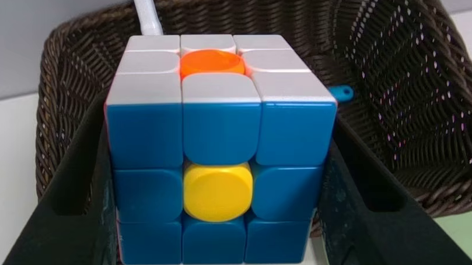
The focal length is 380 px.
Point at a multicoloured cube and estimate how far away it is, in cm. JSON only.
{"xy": [221, 107], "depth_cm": 9.8}
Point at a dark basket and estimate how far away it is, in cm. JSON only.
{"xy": [352, 6], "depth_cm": 31.6}
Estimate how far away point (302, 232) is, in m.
0.119
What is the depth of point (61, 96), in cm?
30.0
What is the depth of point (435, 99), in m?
0.257
